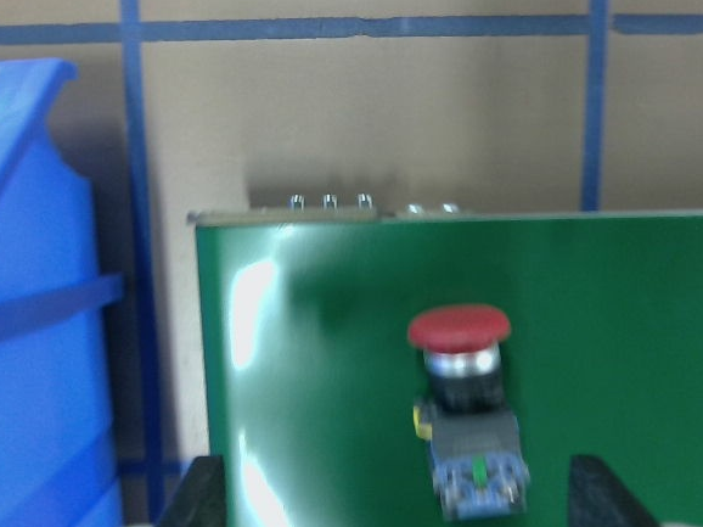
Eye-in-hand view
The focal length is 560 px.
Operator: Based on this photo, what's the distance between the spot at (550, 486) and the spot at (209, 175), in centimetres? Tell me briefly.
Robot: Straight-line distance, the spot at (550, 486) to the spot at (209, 175): 22.5 centimetres.
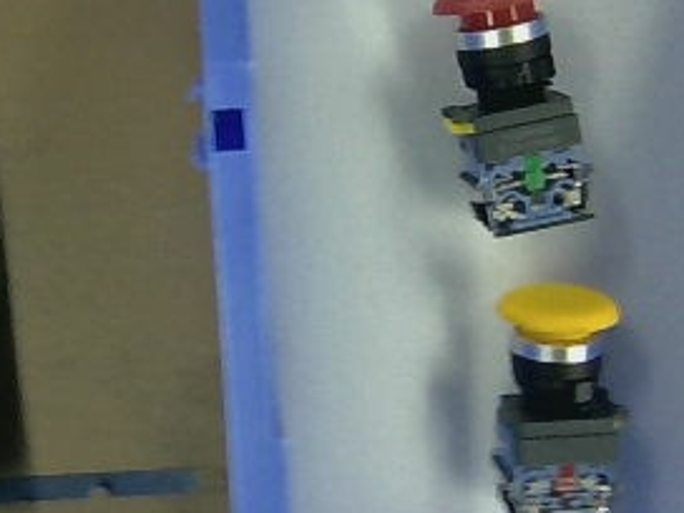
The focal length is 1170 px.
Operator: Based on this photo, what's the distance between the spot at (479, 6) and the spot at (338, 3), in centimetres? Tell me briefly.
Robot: Straight-line distance, the spot at (479, 6) to the spot at (338, 3): 5.0 centimetres.
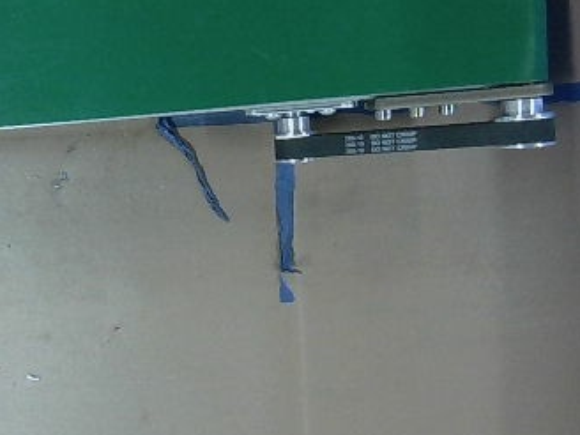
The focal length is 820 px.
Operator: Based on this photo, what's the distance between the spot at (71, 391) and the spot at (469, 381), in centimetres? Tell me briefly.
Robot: Straight-line distance, the spot at (71, 391) to the spot at (469, 381): 21.8 centimetres.
